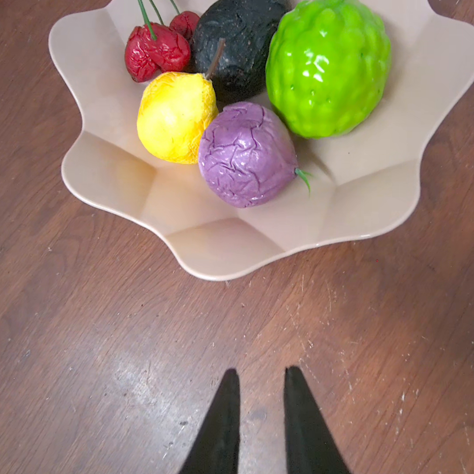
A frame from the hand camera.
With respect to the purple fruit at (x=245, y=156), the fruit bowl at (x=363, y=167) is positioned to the right in the frame.
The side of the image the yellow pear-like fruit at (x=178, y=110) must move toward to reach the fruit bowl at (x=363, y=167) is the right.
